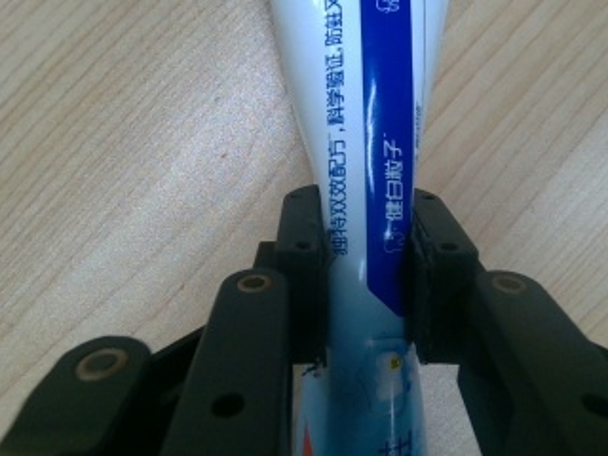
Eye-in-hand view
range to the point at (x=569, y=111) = 119 millimetres
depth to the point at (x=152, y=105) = 118 millimetres
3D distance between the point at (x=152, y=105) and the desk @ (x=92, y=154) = 22 millimetres
